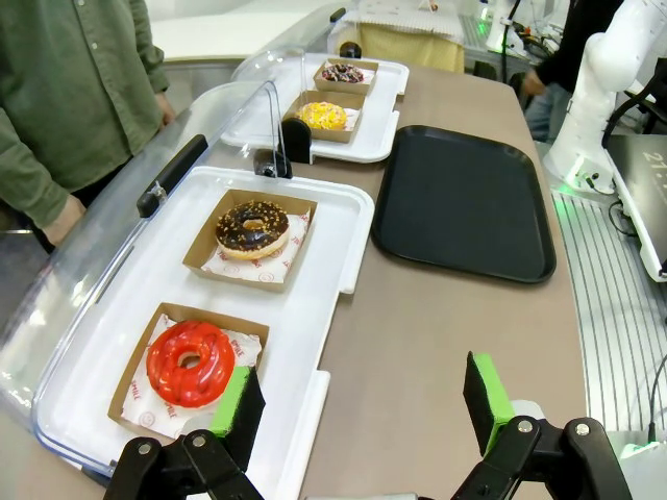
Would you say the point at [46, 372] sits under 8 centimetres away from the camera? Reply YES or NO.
NO
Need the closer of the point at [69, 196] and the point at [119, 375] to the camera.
the point at [119, 375]
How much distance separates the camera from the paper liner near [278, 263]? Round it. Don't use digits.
forty-six centimetres
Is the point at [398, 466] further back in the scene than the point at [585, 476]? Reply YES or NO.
YES
